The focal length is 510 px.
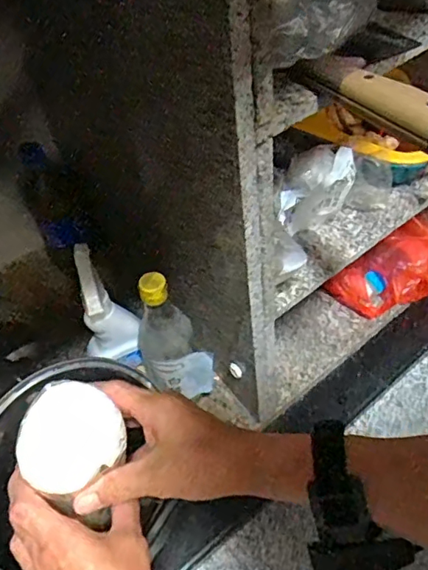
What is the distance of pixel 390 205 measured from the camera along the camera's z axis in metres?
0.593

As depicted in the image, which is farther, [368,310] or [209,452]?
[368,310]

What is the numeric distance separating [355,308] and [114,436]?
19.12 inches

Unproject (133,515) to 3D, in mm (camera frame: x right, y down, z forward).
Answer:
(-59, 167, 399)

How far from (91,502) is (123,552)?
39mm

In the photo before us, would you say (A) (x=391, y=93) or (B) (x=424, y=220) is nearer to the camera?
(A) (x=391, y=93)

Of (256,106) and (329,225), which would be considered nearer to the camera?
(256,106)

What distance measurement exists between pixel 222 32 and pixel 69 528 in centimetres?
33.8

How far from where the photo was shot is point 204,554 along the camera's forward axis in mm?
678

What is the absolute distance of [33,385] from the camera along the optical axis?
639 mm

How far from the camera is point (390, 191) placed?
1.973ft

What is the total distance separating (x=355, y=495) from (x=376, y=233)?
0.303 metres

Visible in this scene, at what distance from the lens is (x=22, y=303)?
798 mm

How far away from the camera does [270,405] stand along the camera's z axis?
70.4cm

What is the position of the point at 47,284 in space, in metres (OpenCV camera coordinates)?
(-0.261, -0.004, 0.807)

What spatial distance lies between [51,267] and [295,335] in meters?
0.393

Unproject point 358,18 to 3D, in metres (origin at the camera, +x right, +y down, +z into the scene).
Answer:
(0.108, -0.199, 0.358)

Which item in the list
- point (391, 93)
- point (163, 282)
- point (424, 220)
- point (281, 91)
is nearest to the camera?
point (391, 93)

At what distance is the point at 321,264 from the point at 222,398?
0.863 ft

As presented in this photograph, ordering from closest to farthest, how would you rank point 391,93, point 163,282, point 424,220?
point 391,93 → point 163,282 → point 424,220

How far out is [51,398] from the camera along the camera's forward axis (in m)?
0.378

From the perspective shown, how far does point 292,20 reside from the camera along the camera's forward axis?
0.339 metres

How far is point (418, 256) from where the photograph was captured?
73.4 centimetres
